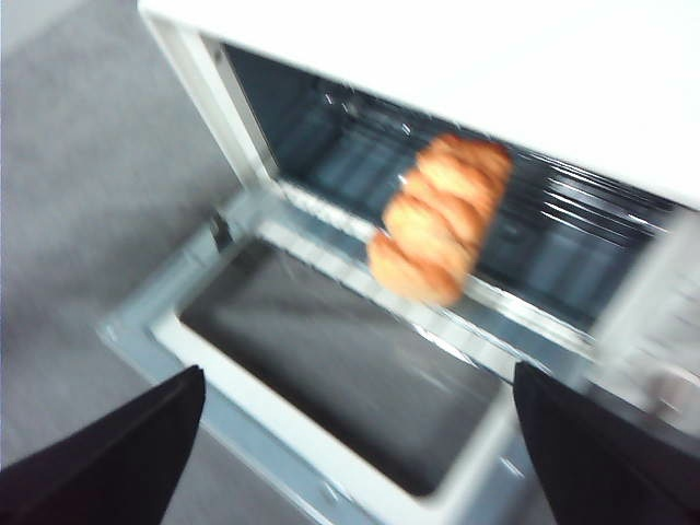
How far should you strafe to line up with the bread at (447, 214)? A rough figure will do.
0.05 m right, approximately.
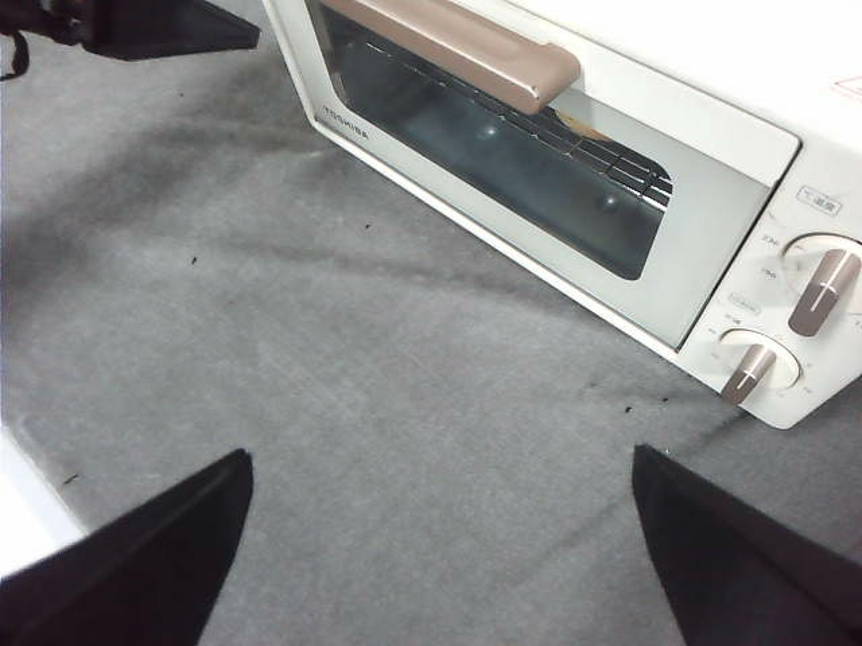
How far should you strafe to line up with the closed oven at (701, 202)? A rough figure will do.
0.10 m right, approximately.
